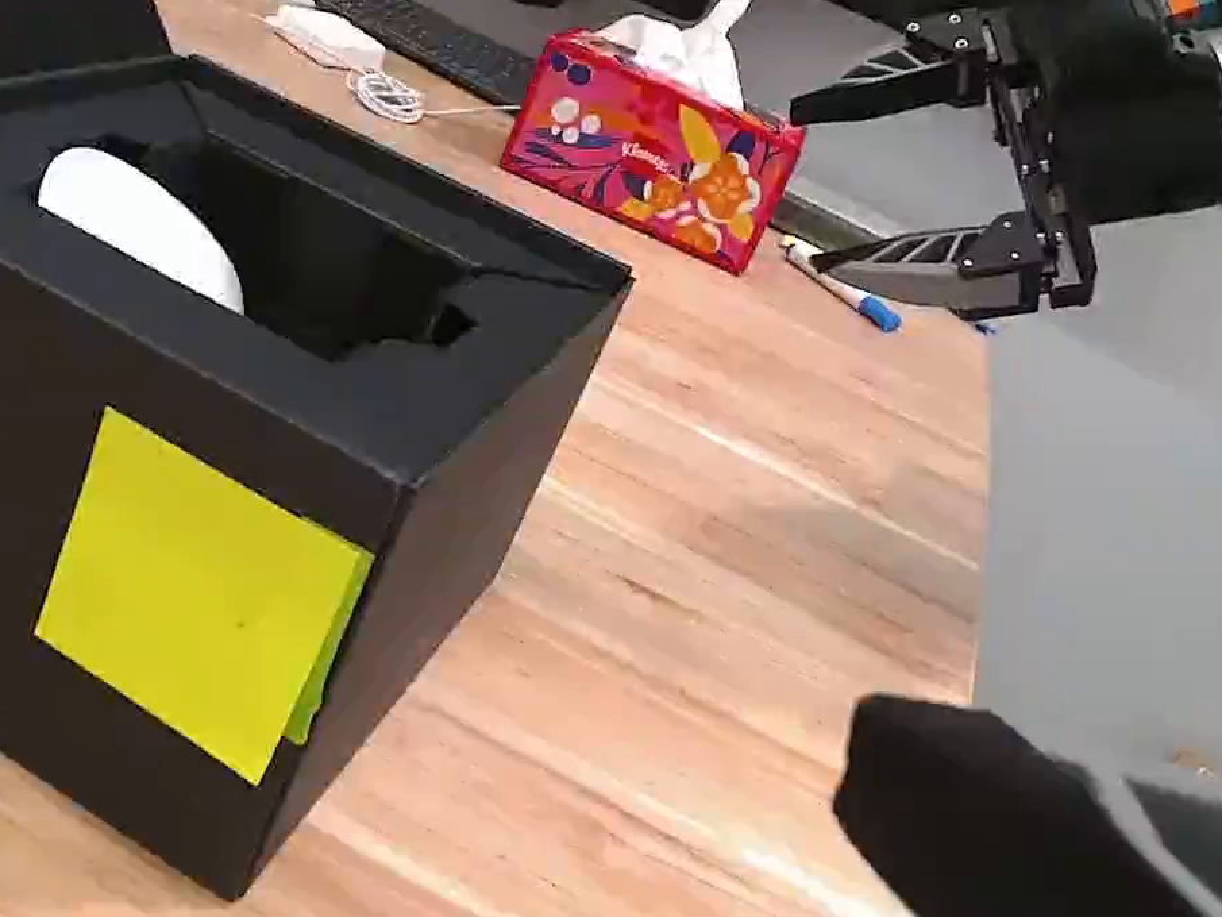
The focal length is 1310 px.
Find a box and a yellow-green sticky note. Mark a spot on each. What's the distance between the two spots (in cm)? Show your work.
Box: at (612, 133), depth ≈ 108.8 cm
Yellow-green sticky note: at (192, 597), depth ≈ 35.4 cm
Difference in the image plane ≈ 34.0 cm
Depth difference = 108.8 - 35.4 = 73.4 cm
Total distance = √(difference in the image plane² + depth difference²) = √(34.0² + 73.4²) = 80.9 cm
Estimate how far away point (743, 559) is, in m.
0.663
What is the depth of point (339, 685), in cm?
34.8
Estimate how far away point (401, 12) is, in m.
1.462
